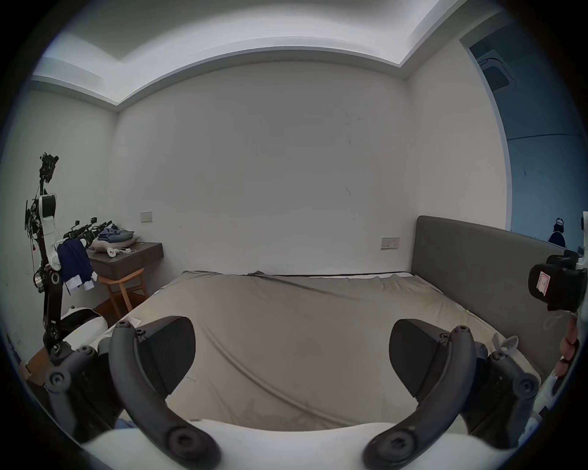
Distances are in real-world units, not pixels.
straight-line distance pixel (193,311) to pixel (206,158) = 111 cm
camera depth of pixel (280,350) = 59 cm
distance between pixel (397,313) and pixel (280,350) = 64 cm
